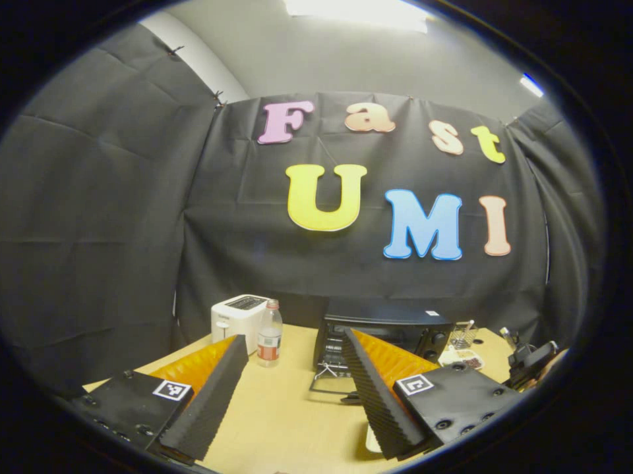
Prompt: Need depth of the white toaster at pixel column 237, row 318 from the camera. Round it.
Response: about 49 cm

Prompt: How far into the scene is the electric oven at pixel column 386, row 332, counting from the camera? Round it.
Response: about 46 cm

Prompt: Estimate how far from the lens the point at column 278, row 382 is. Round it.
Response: about 42 cm

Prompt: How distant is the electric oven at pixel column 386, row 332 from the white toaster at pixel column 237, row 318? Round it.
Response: about 39 cm

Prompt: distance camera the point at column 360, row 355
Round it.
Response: about 10 cm

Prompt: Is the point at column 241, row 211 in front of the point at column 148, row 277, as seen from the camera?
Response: no

